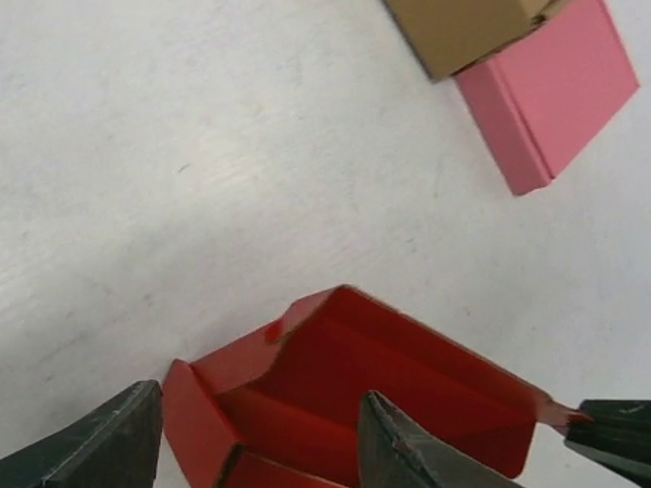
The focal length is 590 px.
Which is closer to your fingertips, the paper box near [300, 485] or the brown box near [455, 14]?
the paper box
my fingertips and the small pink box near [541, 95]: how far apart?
~0.285 m
